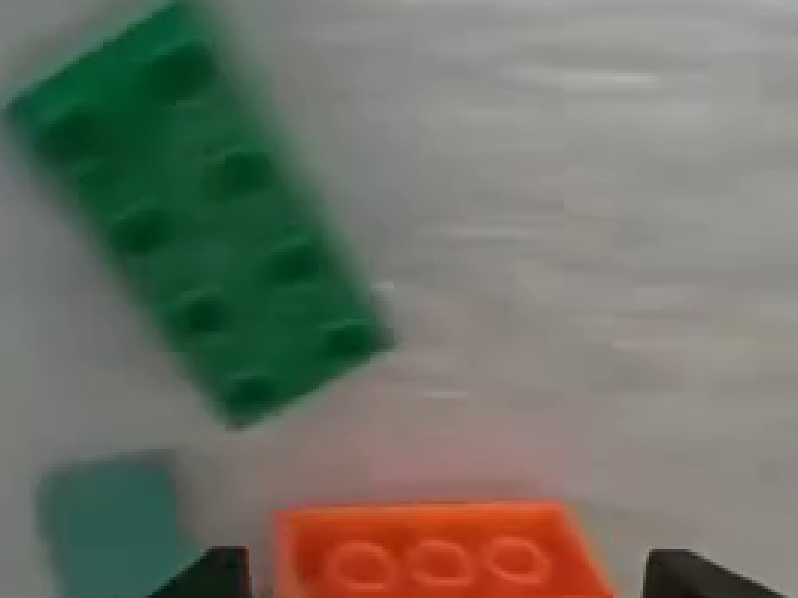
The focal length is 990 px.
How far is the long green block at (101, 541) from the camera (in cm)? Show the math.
Real size ≈ 2.7 cm
Endpoints: (50, 557), (181, 516)
Size in the image = sqrt((181 - 50)^2 + (557 - 516)^2) = 137 px
Depth = focal length * real size / size in the image = 990 * 2.7 / 137 = 19.5 cm
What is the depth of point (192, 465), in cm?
20.3
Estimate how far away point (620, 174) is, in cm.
18.4
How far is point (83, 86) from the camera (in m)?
0.135
